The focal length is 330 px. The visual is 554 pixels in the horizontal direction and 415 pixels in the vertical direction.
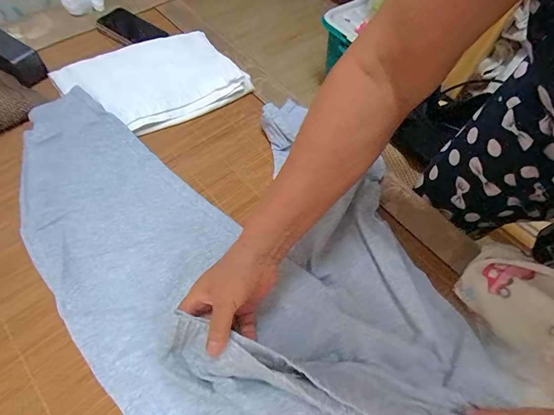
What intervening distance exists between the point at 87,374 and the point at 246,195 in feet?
1.006

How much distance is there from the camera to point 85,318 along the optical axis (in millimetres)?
400

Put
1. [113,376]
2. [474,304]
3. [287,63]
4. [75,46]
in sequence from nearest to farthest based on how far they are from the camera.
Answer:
[113,376]
[474,304]
[75,46]
[287,63]

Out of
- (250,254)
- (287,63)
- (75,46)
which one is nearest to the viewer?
(250,254)

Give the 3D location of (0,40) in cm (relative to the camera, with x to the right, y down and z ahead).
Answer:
(-46.9, -28.5, 55.2)

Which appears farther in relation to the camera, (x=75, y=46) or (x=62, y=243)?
(x=75, y=46)

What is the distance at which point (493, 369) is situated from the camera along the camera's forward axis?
1.243ft

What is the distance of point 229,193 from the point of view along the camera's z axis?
516 millimetres

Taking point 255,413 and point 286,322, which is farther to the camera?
point 286,322

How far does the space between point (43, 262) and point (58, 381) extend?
6.10 inches

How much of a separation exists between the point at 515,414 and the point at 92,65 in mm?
747

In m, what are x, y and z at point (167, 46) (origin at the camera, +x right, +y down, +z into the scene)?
(-0.211, -0.310, 0.626)

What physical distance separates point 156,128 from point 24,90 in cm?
25.3

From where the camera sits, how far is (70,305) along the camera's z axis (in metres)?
0.406

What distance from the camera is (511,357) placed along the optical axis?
378 millimetres

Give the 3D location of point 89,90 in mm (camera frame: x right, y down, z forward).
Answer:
(-313, -196, 544)

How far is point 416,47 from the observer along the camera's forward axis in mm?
267

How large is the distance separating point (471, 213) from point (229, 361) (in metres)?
0.443

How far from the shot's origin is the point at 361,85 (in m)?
0.290

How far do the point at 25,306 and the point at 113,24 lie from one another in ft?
1.917

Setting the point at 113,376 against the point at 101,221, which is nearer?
the point at 113,376

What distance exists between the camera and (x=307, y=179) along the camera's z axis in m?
0.318

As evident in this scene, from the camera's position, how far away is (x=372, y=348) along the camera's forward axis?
38.1cm
